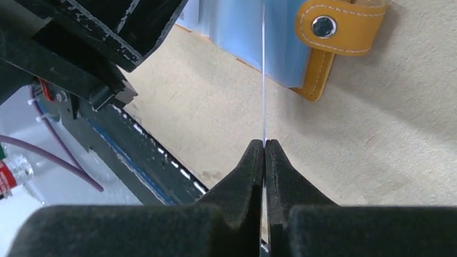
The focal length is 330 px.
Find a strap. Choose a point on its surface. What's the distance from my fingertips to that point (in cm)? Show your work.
Where the fingertips would meet: pixel (264, 145), depth ≈ 15.0 cm
Strap: pixel (355, 18), depth ≈ 12.8 cm
Forward = object depth - fingertip depth = 12.8 - 15.0 = -2.2 cm
Right of the fingertips ≈ 3.5 cm
Down from the fingertips ≈ -5.0 cm
Straight-line distance = sqrt(forward^2 + right^2 + down^2) = sqrt((-2.2)^2 + 3.5^2 + (-5.0)^2) = 6.5 cm
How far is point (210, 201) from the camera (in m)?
0.08
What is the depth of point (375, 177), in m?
0.18
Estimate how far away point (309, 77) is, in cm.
17.2
